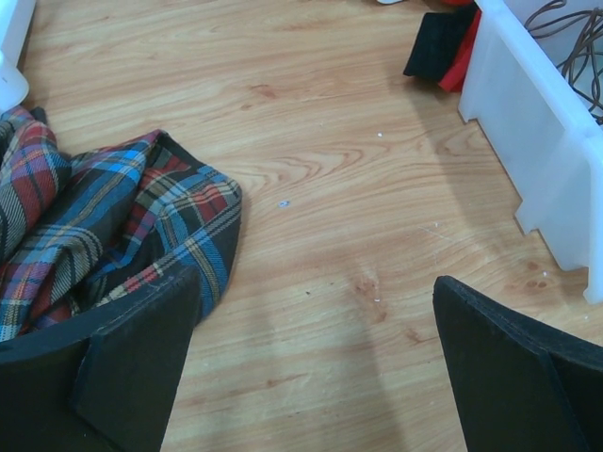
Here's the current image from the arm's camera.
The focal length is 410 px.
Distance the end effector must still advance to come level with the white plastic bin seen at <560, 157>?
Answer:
0.064 m.
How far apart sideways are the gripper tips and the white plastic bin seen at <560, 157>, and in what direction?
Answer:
0.110 m to the right.
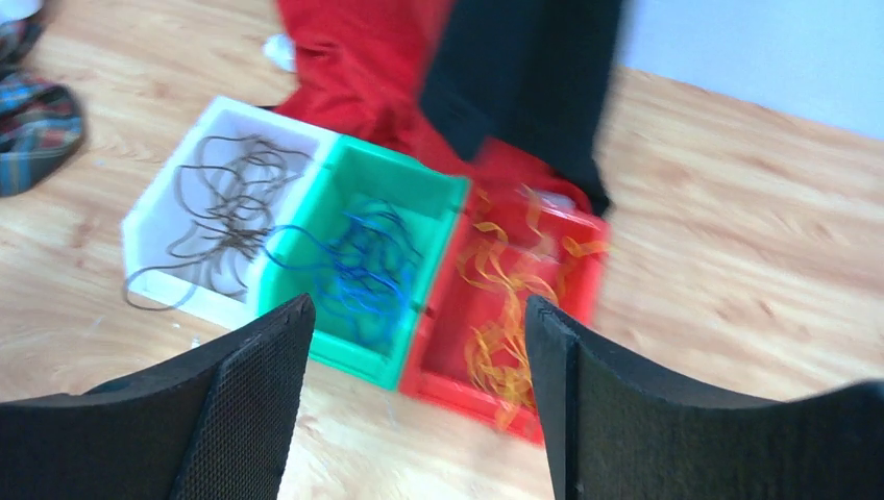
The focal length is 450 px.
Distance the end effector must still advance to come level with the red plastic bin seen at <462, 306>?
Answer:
0.140 m.
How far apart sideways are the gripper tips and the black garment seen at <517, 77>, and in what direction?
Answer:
0.038 m to the right.
